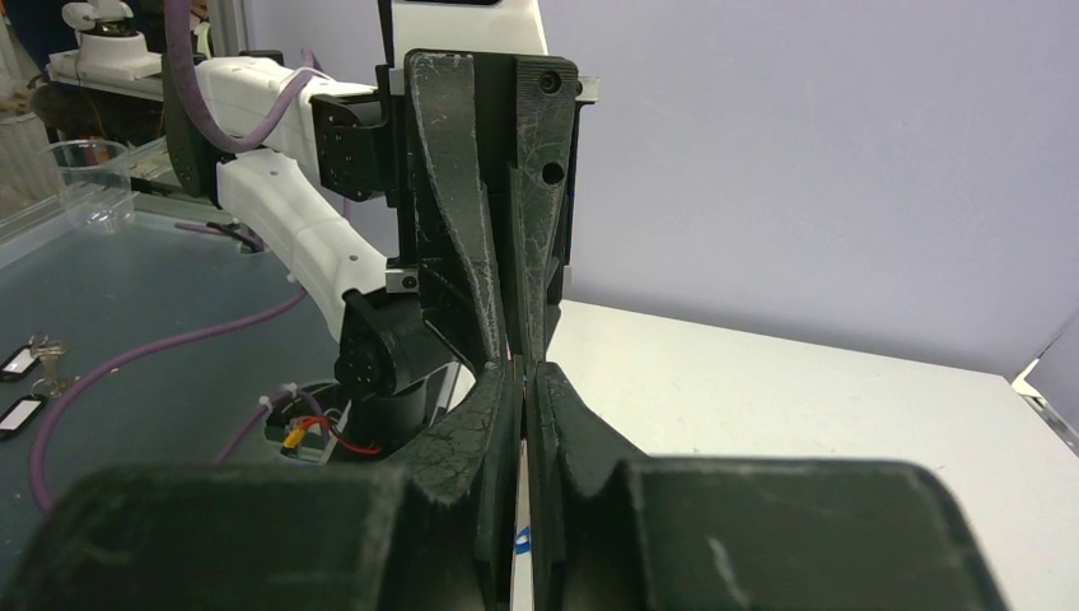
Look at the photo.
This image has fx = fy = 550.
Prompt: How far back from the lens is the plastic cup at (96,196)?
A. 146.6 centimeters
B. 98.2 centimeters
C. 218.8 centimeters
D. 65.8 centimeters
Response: D

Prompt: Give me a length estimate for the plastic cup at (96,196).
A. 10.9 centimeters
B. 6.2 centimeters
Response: A

